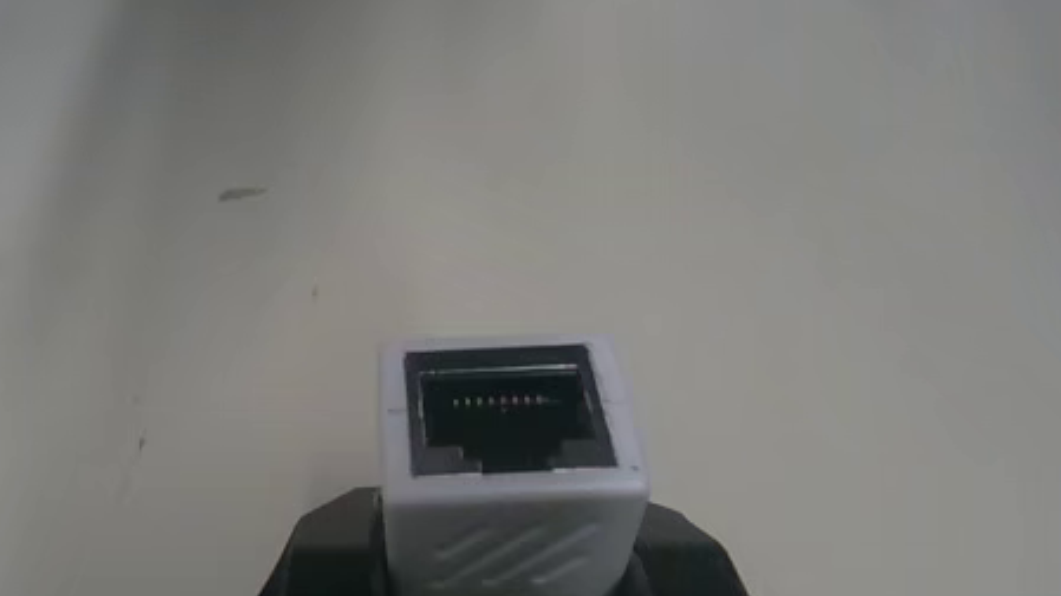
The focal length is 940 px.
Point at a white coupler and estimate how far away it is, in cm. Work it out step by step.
Location: (506, 502)
Opposite edges: (387, 526), (642, 519)
Size in pixels = √((642 − 387)² + (526 − 519)²) = 255 px
Real size ≈ 2.0 cm
Distance = focal length × real size ÷ size in pixels = 940 × 2.0 ÷ 255 = 7.4 cm
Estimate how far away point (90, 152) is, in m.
0.147
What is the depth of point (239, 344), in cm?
12.5
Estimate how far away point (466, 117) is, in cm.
15.8
